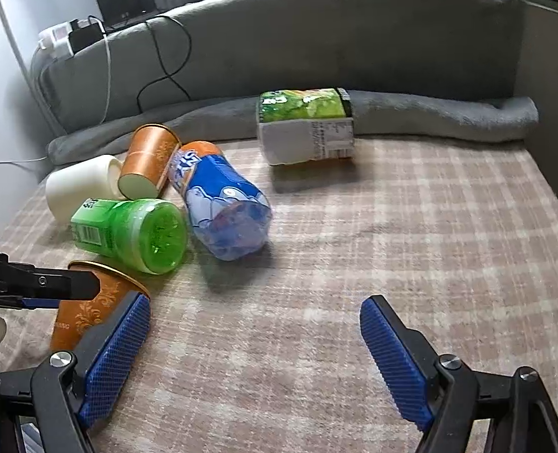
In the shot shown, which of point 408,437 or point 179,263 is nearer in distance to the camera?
point 408,437

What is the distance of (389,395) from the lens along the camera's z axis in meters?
0.158

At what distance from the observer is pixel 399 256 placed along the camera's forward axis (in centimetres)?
23.2

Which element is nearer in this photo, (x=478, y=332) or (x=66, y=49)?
(x=478, y=332)

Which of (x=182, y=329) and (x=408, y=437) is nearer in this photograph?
(x=408, y=437)

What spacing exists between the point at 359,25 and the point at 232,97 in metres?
0.205

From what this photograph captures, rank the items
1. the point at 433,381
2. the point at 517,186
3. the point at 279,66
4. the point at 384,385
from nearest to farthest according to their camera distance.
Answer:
1. the point at 433,381
2. the point at 384,385
3. the point at 517,186
4. the point at 279,66

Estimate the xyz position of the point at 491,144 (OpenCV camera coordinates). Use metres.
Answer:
(0.265, -0.097, 0.307)

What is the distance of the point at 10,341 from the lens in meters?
0.215

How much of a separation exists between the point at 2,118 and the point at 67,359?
2.083 feet

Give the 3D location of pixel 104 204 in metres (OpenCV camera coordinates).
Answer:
(-0.165, -0.020, 0.260)

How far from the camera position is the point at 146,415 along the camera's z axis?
6.58 inches

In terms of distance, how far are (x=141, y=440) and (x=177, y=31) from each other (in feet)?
1.506

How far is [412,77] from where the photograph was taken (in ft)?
1.109

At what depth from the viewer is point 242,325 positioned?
8.34 inches

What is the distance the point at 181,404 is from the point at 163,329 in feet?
0.214

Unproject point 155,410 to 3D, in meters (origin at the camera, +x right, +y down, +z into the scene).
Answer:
(-0.080, 0.126, 0.170)

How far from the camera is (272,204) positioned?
0.998 feet

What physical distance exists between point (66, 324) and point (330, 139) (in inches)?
10.85

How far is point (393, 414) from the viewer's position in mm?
148

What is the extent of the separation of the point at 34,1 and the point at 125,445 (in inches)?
32.10

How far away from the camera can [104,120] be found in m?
0.483

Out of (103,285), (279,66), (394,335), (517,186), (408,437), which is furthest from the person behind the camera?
(279,66)
